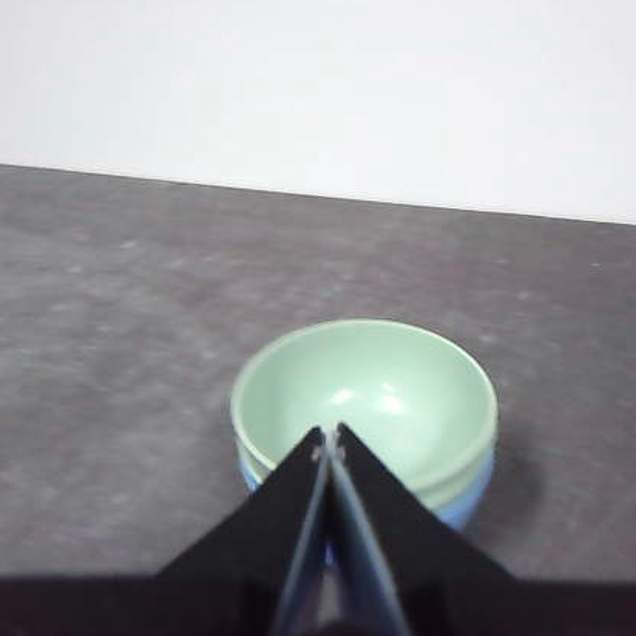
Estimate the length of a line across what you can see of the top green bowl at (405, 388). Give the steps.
Physical span ≈ 13.4 cm
Edge pixels: (234, 386), (495, 428)
Span in pixels = √((495 − 234)² + (428 − 386)²) = 264 px
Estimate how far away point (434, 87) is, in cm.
74.7
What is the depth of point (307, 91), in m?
0.801
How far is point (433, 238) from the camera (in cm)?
73.8
